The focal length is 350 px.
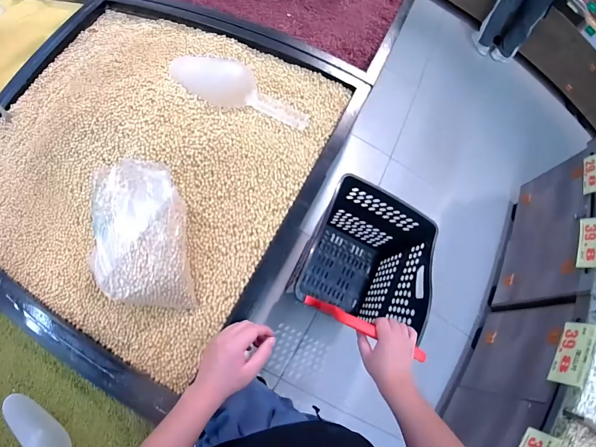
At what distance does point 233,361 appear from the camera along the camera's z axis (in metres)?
0.470

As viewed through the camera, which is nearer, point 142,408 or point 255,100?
point 142,408

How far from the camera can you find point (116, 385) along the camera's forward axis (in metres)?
0.500

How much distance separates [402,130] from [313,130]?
1144 millimetres

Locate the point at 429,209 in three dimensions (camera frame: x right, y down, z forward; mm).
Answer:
(654, -85, 1658)

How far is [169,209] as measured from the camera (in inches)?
21.89

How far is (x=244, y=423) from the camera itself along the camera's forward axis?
0.559 m

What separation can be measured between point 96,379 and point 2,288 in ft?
0.894

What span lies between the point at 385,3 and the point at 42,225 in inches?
43.88

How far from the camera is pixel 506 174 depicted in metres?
1.709

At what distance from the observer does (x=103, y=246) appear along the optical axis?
1.671 ft

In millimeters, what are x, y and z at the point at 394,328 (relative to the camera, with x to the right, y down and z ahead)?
(188, 192, 630)

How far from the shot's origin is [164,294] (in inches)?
21.12

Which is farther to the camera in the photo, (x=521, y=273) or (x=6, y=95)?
(x=521, y=273)

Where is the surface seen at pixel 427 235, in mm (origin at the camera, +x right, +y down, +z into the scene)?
(431, 28, 1108)

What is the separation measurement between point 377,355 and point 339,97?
21.45 inches

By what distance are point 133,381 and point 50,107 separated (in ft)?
2.018

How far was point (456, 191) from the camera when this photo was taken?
1.697 m

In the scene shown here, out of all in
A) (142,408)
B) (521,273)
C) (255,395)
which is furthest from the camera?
(521,273)

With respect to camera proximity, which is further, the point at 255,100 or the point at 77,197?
the point at 255,100

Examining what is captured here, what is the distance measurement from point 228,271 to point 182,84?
41.7 cm

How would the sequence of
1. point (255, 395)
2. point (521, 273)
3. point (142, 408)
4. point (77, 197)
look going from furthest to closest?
point (521, 273), point (255, 395), point (77, 197), point (142, 408)

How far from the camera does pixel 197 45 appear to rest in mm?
738
